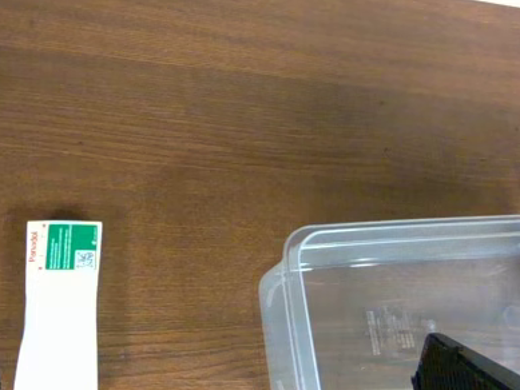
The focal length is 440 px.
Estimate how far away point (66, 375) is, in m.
0.276
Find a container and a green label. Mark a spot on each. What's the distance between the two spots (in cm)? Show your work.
Container: pixel (517, 283), depth: about 39.8 cm
Green label: pixel (71, 238), depth: about 30.3 cm
Offset in the image plane: about 38.5 cm
Depth offset = 39.8 - 30.3 = 9.5 cm
Distance = sqrt(offset in the image plane^2 + depth offset^2) = sqrt(38.5^2 + 9.5^2) = 39.7 cm
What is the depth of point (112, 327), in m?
0.317
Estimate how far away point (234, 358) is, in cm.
32.7
